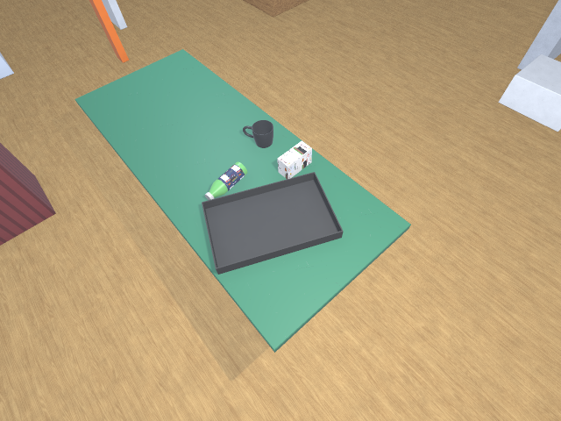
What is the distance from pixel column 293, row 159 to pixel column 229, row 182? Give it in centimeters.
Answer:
22.5
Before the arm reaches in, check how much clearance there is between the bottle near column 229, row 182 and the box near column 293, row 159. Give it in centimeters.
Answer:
10.6
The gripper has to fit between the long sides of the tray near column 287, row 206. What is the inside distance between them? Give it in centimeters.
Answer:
23.3
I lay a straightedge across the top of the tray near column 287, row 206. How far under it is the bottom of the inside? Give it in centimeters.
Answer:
3.6
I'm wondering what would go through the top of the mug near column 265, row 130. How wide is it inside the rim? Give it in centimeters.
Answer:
7.6
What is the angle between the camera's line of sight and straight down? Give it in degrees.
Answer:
34
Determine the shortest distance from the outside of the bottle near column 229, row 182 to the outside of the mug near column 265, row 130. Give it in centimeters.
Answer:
12.3
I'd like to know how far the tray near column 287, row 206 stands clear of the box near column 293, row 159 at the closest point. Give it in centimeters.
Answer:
2.4
